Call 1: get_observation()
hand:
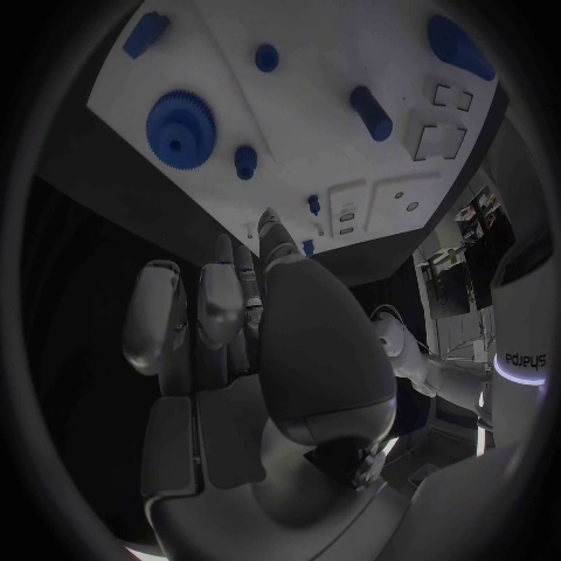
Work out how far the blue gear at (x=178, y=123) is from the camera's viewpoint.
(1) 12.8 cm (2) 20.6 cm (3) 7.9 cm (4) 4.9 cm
3
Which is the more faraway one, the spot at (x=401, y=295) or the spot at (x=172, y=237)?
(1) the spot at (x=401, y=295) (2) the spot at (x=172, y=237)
1
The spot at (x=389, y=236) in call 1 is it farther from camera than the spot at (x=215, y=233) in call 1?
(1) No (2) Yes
2
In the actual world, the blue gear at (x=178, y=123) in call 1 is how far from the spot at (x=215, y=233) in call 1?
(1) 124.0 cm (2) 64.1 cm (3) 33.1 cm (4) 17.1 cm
4
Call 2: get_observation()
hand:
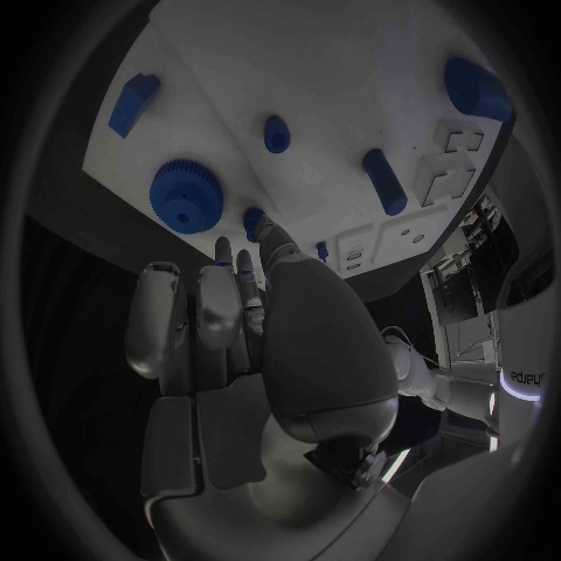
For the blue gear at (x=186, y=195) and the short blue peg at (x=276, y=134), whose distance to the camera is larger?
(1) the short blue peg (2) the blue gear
2
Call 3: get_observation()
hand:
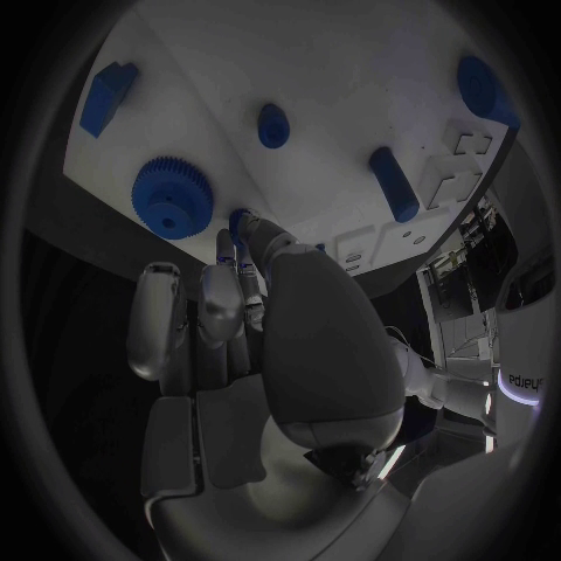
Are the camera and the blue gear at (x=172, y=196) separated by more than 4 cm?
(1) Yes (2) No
1
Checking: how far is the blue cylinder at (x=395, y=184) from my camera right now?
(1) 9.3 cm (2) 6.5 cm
2
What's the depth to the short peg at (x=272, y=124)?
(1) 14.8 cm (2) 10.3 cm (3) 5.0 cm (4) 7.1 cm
3
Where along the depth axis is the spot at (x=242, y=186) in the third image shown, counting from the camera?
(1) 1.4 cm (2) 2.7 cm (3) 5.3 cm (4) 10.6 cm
4
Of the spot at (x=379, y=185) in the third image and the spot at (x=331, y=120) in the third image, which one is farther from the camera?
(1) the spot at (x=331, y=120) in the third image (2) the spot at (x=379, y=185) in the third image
2
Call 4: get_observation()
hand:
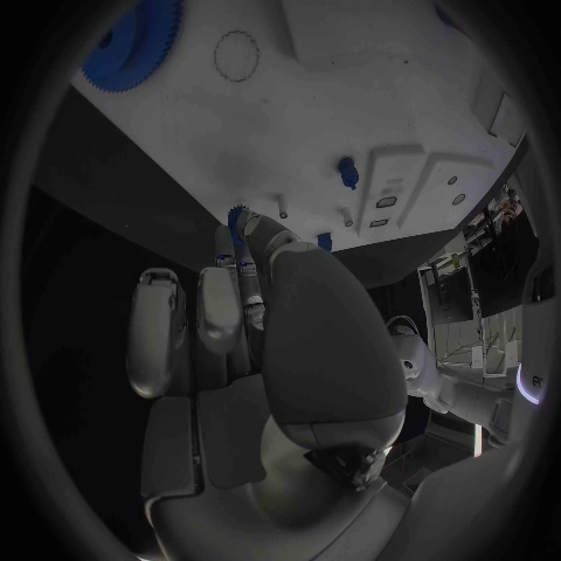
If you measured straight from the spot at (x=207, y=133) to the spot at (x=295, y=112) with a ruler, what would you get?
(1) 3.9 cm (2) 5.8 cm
2
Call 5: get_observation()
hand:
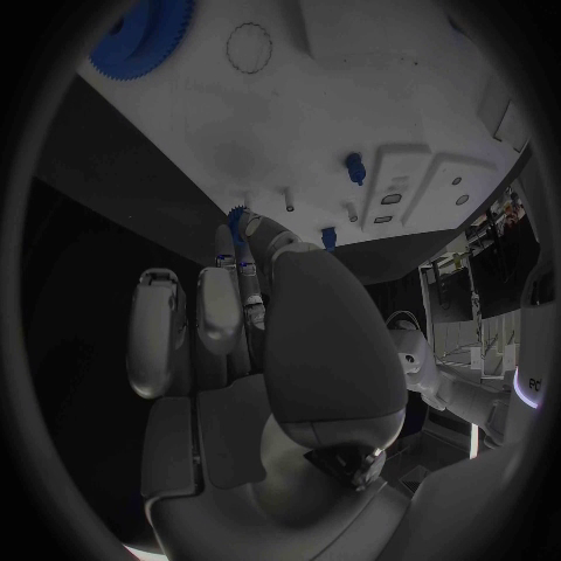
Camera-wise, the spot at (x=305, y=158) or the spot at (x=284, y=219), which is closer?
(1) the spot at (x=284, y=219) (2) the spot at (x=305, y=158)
2
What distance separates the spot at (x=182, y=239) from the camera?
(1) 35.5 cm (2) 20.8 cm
2
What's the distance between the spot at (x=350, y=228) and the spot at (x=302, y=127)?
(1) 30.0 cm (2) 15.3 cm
2
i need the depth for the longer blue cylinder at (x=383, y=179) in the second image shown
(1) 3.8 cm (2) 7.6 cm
2
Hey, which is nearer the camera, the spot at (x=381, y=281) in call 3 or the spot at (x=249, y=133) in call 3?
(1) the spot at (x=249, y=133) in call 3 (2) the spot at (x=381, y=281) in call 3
1
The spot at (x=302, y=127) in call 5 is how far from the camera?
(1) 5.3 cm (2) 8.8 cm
2
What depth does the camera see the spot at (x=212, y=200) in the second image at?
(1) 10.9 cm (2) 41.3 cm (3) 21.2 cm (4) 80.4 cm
1
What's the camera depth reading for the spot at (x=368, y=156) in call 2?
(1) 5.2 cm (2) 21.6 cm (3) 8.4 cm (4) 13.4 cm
3
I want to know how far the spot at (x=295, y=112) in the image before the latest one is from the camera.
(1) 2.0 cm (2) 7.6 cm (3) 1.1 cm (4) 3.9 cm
2
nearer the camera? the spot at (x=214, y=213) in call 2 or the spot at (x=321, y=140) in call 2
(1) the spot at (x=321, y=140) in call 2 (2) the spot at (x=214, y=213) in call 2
1
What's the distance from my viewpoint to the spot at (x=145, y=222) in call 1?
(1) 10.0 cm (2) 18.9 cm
2
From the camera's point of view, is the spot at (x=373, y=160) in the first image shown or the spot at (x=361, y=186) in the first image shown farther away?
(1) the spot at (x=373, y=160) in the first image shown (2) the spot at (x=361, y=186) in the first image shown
2
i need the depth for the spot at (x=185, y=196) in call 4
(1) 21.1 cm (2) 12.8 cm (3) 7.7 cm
2
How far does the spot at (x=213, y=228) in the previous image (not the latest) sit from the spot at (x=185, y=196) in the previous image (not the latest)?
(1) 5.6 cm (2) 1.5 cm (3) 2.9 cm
1
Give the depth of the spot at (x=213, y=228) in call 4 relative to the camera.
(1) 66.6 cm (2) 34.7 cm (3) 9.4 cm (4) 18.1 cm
4
